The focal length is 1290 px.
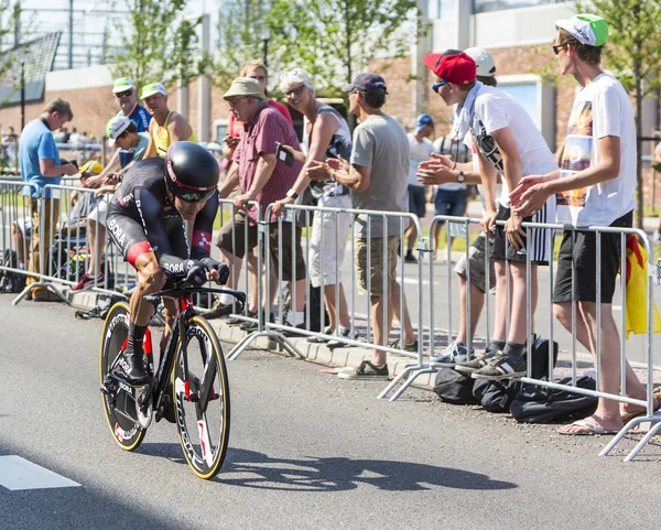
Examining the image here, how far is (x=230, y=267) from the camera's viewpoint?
1103 centimetres

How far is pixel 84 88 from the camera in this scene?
2502 inches

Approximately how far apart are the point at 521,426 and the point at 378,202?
2555 mm

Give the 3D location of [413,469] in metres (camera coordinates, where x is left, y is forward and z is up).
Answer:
(-0.41, 6.37, -1.01)

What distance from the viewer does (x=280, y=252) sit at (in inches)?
398

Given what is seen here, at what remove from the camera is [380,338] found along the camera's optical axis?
901cm

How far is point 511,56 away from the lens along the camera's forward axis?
36.4 m

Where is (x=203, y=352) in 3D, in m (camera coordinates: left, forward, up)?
(0.60, 6.05, -0.41)

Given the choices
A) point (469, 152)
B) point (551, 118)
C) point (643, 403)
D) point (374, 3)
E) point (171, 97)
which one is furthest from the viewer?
point (171, 97)

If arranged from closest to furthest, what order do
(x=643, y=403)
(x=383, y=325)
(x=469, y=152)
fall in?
(x=643, y=403) < (x=383, y=325) < (x=469, y=152)

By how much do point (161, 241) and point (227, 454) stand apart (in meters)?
1.16

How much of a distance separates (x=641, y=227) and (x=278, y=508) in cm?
1634

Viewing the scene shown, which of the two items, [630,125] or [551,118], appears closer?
[630,125]

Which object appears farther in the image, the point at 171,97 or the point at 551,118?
the point at 171,97

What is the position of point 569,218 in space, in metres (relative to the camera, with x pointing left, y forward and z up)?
(-1.34, 7.22, 0.26)

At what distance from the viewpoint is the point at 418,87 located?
131 feet

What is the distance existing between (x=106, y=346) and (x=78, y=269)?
19.0 ft

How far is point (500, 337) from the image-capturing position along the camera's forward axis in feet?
26.0

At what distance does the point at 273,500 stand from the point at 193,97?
49.8 meters

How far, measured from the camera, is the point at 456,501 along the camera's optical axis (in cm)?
575

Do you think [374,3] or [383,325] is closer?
[383,325]

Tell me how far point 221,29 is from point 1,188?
3481 cm

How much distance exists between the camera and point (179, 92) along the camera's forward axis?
5544 centimetres
